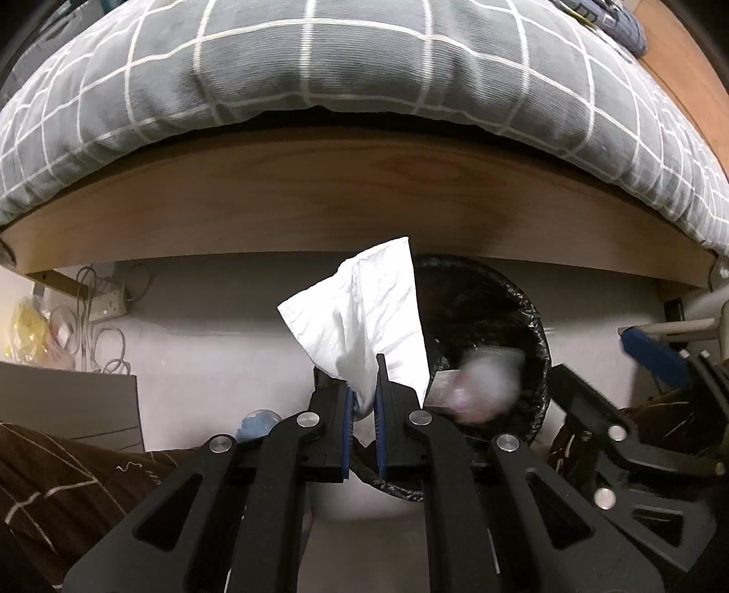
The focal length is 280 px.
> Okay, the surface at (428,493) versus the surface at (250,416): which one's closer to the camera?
Looking at the surface at (428,493) and the surface at (250,416), what sits nearer the lens is the surface at (428,493).
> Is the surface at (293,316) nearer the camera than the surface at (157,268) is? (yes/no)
Yes
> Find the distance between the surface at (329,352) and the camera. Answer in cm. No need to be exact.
The depth at the surface at (329,352) is 10 centimeters.
